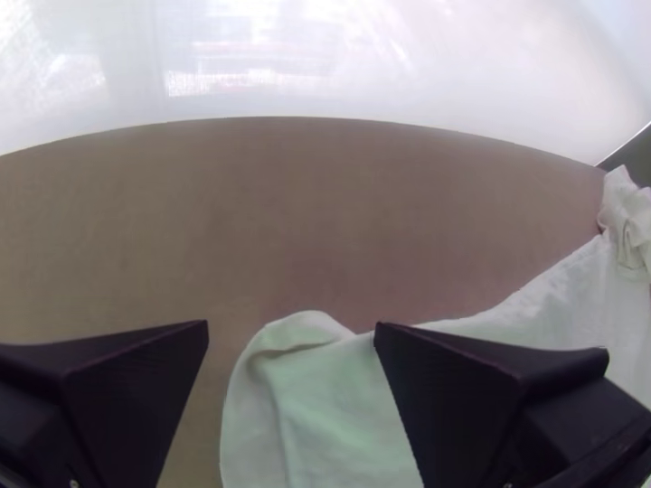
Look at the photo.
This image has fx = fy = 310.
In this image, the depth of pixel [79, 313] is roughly 10.6 cm.
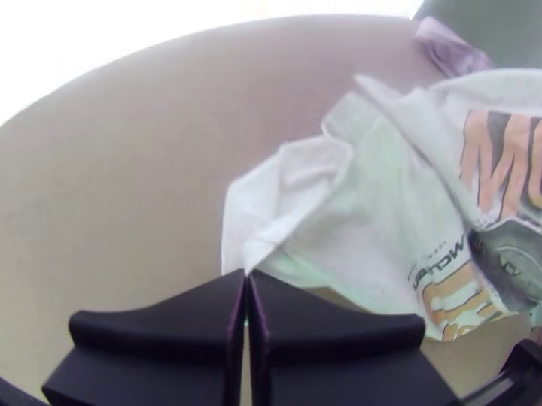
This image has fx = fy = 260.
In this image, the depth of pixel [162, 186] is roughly 20.4 cm.
